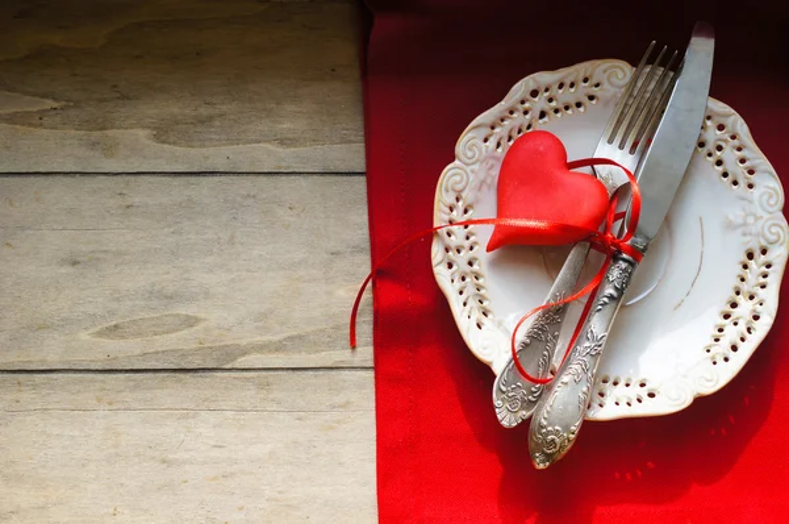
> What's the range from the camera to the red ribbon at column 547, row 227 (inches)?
Approximately 23 inches
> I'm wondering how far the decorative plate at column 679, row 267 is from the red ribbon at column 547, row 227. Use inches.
Approximately 3 inches
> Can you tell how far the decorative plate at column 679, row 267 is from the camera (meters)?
Approximately 0.62 meters
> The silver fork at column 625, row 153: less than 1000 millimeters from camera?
Yes
